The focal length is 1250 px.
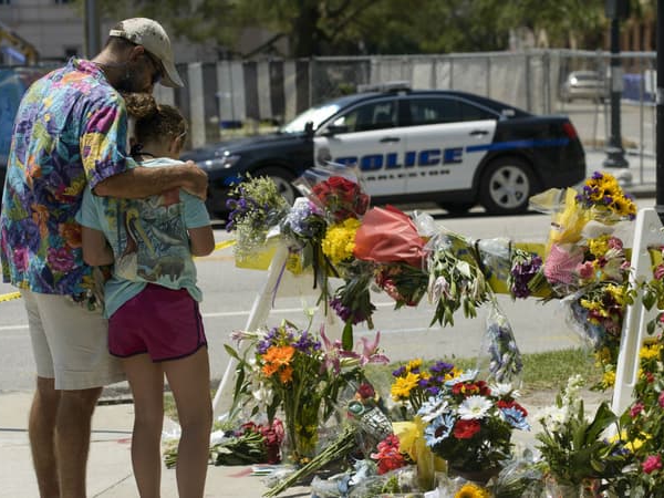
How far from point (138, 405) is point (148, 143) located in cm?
91

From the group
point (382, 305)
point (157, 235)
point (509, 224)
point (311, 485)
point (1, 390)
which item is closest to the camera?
point (157, 235)

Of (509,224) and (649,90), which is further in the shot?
(649,90)

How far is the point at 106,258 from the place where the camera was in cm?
427

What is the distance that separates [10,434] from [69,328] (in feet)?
7.99

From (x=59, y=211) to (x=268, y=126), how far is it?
1815cm

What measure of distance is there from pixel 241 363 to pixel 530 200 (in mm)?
1479

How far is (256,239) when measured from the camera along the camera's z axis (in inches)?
227

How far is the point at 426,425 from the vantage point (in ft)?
15.7

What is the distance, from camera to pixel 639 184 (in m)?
20.2

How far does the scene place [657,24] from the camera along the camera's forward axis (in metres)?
7.35

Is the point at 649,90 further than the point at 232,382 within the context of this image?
Yes

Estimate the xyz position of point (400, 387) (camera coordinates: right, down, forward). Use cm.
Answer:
(28, 57, 514)

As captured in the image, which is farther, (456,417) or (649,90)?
(649,90)

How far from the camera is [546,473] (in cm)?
442

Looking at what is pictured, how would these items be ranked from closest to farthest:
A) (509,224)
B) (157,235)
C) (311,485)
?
(157,235) < (311,485) < (509,224)

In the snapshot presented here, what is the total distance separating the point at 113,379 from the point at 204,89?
57.9 ft

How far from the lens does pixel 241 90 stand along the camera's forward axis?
2193 centimetres

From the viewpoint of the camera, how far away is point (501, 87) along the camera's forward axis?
21.5 m

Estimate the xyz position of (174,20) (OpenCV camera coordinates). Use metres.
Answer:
(-4.13, -5.99, 32.74)

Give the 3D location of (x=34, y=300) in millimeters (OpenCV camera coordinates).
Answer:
(-1059, 183, 4459)

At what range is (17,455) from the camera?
607 cm

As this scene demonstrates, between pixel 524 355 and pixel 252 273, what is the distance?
453cm
